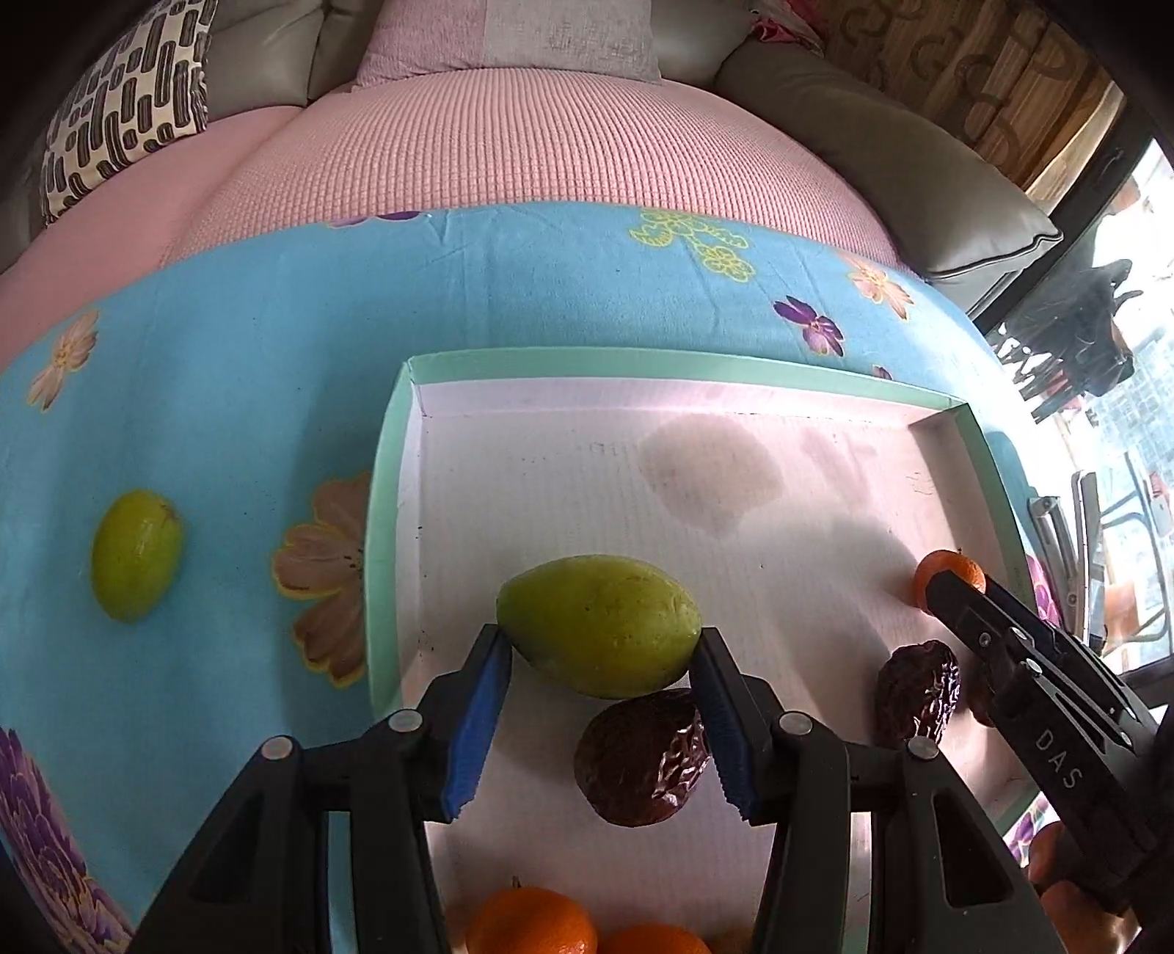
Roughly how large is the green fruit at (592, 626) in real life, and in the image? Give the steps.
Physical size ≈ 5.0 cm
Edge pixels: (502, 626), (700, 626)
Apparent size = 700 - 502 = 198 px
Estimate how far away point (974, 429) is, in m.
0.191
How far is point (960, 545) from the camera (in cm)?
18.9
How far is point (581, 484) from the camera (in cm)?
15.7
